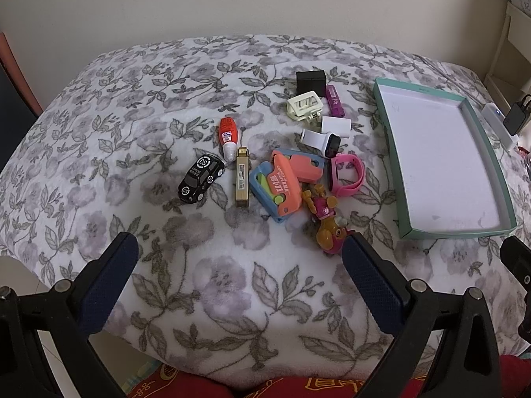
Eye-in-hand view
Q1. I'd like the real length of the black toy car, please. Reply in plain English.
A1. 0.073 metres or so.

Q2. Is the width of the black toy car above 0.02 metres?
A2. Yes.

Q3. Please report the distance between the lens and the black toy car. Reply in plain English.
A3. 0.308 metres.

